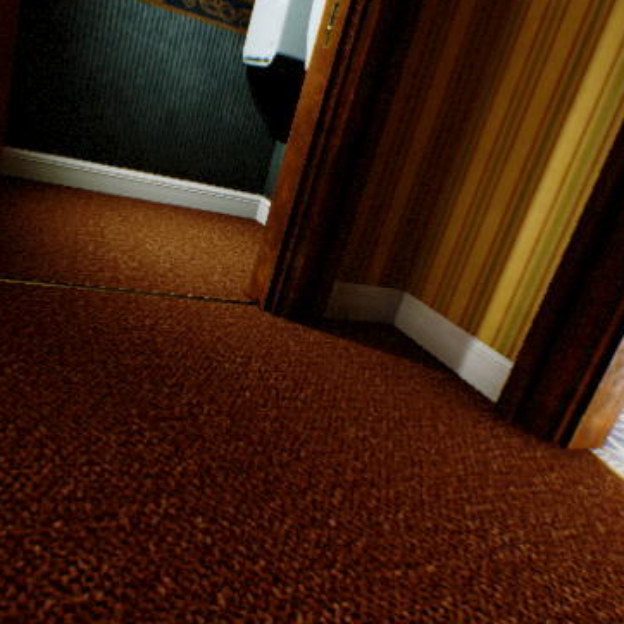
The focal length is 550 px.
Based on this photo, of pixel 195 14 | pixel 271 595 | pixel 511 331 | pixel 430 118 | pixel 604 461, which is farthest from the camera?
pixel 195 14

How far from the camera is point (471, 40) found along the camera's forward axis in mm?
2062

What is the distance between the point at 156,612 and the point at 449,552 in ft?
2.04

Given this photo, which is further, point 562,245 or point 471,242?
point 471,242

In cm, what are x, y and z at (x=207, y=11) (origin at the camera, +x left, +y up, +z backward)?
(61, 176, -307)

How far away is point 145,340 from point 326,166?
88 cm

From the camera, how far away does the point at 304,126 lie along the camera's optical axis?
6.56ft

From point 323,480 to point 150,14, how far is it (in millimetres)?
2806

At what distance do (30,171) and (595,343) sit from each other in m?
2.90

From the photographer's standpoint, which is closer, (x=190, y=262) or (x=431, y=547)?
(x=431, y=547)

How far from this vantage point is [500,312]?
201 centimetres

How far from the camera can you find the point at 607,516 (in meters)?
1.53

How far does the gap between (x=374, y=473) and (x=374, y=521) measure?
174 mm

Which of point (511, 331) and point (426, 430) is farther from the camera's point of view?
point (511, 331)

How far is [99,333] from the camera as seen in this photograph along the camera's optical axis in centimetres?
158

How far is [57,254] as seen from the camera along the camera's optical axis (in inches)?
81.1

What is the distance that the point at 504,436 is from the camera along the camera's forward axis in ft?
5.81

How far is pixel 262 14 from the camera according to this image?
9.69 feet

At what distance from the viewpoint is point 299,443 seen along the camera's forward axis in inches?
54.3

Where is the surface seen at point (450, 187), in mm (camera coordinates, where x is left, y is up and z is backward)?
(-543, 507, -2251)

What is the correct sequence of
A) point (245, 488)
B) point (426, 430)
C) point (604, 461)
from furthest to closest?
point (604, 461), point (426, 430), point (245, 488)

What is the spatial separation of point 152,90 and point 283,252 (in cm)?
171

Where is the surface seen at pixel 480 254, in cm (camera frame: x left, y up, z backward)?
(-61, 22, -210)
